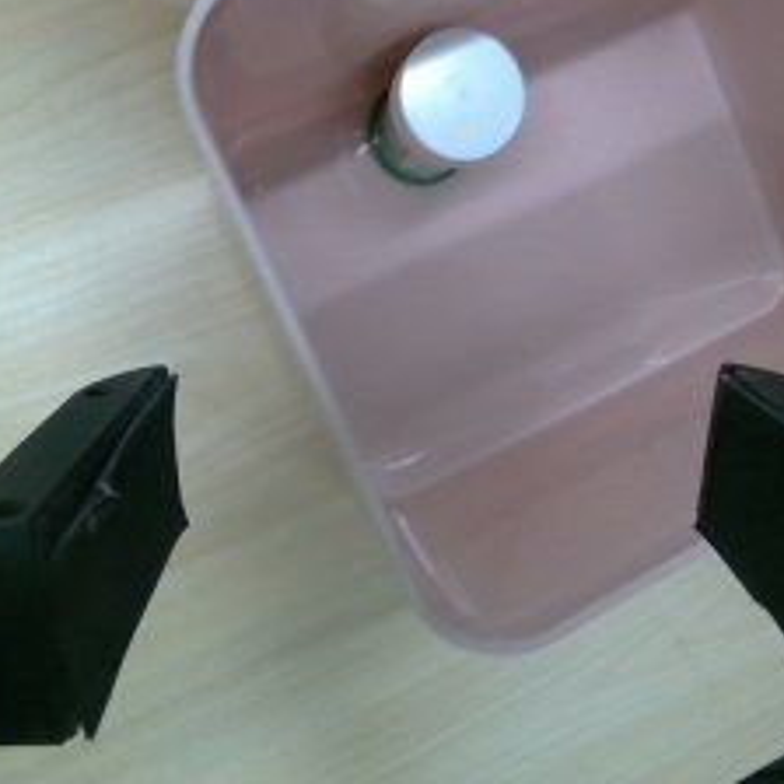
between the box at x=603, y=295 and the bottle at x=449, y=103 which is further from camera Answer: the box
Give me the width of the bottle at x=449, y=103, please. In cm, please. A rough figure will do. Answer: 4cm
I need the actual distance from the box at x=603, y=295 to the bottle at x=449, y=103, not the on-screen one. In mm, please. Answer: 113mm
